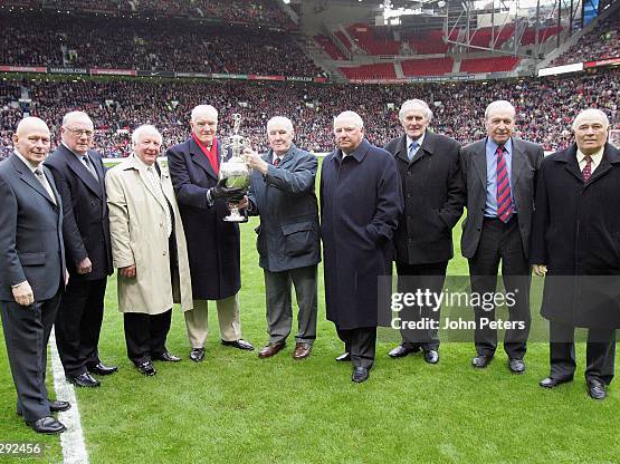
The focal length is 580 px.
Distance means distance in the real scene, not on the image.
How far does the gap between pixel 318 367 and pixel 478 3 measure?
5143 cm

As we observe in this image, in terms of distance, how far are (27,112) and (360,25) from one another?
108 feet

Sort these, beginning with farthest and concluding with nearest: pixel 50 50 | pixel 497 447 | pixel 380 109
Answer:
pixel 380 109 → pixel 50 50 → pixel 497 447

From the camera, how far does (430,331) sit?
5293 millimetres

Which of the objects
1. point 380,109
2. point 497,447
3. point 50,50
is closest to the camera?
point 497,447

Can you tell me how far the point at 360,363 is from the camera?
4918 millimetres

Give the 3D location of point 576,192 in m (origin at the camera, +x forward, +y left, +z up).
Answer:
(4.31, -2.01, 0.30)

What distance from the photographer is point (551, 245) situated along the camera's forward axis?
4.49 meters

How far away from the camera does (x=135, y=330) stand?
5.03 meters

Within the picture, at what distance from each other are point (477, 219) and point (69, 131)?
3355mm

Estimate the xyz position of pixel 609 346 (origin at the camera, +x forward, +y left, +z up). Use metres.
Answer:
(4.42, -2.31, -0.88)

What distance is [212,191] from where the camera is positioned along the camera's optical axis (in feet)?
15.5

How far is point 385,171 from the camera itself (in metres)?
4.73

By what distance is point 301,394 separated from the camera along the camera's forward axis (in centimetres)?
454

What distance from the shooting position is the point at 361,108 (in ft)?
158

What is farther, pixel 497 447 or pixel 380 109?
pixel 380 109

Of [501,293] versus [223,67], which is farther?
[223,67]

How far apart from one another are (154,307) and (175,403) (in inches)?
33.8

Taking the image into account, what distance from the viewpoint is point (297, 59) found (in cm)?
5017

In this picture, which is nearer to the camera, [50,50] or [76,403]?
[76,403]

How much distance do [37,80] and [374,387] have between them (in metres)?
42.9

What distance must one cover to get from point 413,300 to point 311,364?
1.10 m

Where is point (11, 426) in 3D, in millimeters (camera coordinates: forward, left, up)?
(4054, 2089, -1366)
